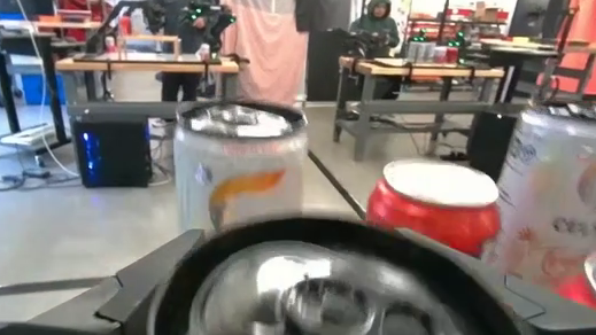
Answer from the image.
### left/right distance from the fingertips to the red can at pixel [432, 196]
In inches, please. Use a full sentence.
The left-right offset of the red can at pixel [432, 196] with respect to the end effector is 2.6 inches right.

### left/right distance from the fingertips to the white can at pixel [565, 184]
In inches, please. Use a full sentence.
The left-right offset of the white can at pixel [565, 184] with respect to the end effector is 5.6 inches right.

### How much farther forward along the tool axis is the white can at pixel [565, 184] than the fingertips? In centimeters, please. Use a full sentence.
Depth-wise, along the approach, the white can at pixel [565, 184] lies in front of the fingers by 8.1 centimeters.

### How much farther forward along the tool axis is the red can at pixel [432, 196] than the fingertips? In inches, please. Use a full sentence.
Projected onto the approach axis, the distance from the fingertips to the red can at pixel [432, 196] comes to 2.4 inches.

